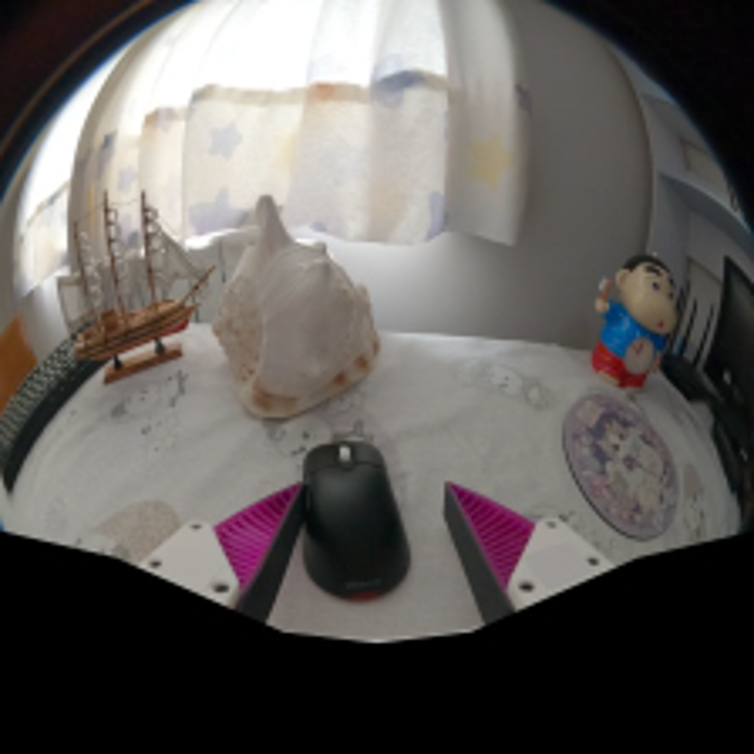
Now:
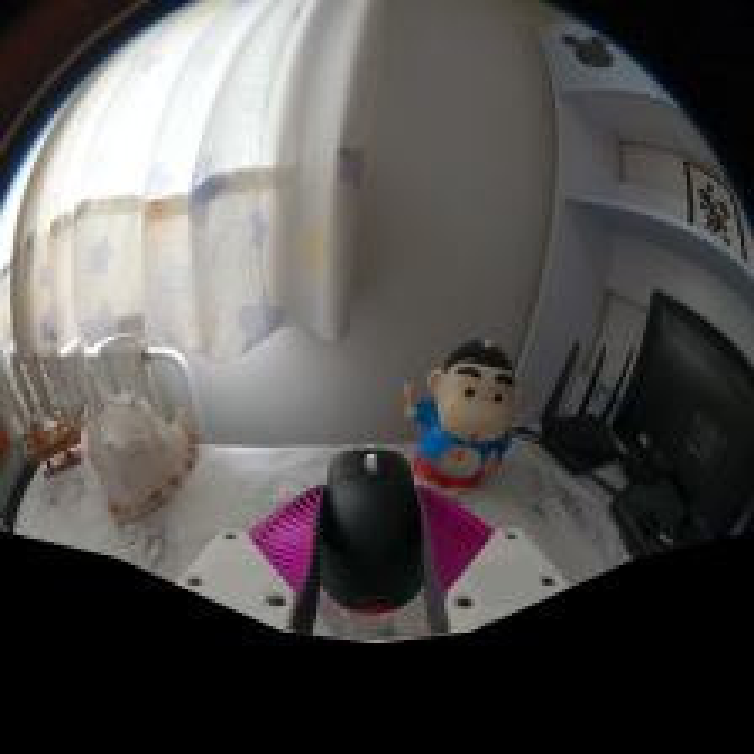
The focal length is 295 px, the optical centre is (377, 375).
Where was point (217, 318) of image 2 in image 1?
[408, 195]
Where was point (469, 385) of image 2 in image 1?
[655, 280]
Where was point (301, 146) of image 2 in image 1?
[464, 77]
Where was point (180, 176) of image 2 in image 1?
[351, 69]
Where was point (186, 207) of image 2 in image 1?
[364, 95]
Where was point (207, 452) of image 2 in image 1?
[388, 338]
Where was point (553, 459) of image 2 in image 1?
[672, 385]
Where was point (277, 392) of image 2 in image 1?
[428, 301]
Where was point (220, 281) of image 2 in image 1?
[417, 159]
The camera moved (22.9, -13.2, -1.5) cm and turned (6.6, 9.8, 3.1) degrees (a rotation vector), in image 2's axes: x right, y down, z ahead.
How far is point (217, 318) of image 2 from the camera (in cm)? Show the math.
Match in image 1: (408, 195)
Lens distortion: too large to triangulate
Depth by eye ≈ 43.0 cm
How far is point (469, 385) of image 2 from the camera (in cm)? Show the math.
Match in image 1: (655, 280)
Lens distortion: too large to triangulate
Depth by eye ≈ 33.9 cm
